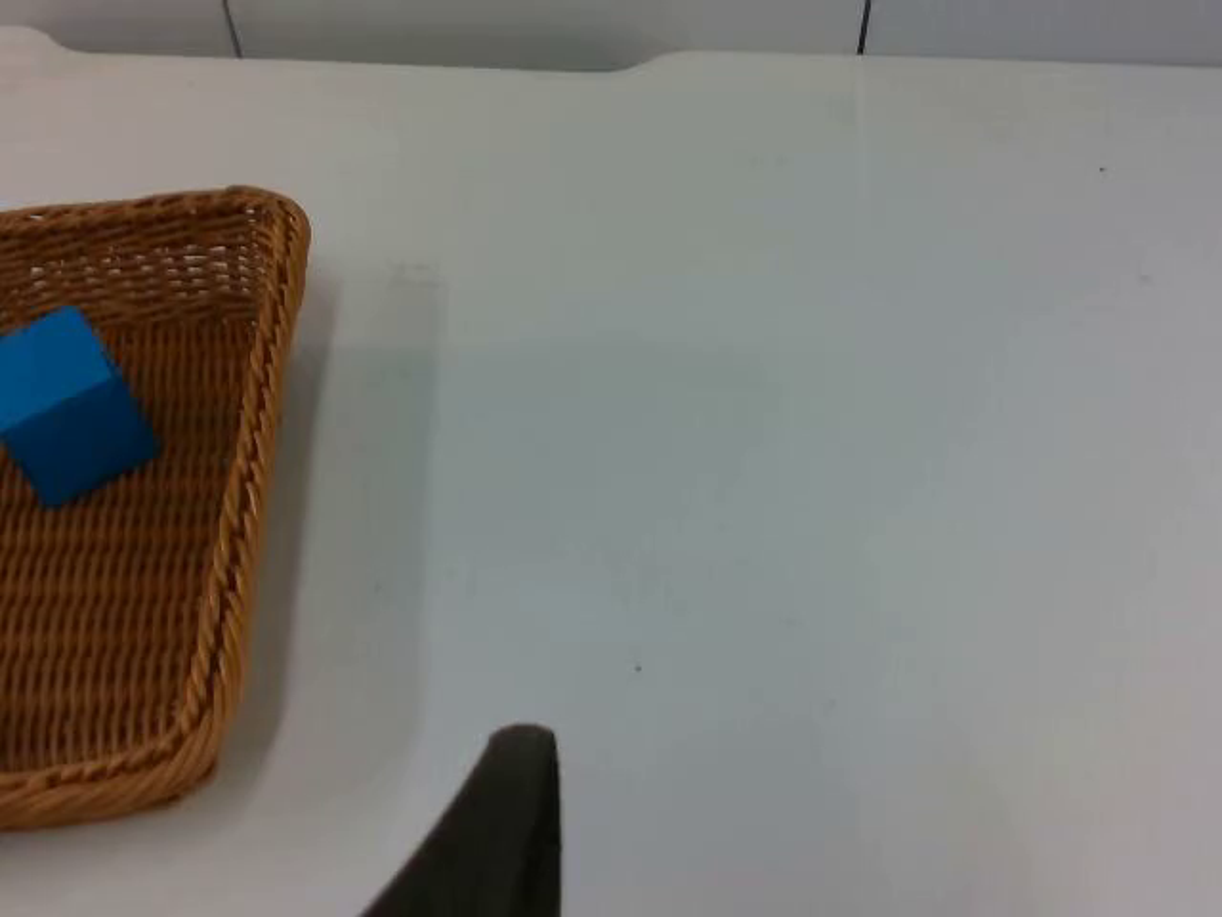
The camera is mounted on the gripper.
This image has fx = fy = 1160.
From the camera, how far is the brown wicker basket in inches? Roughly 17.8 inches.
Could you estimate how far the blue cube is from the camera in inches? Roughly 17.9 inches.
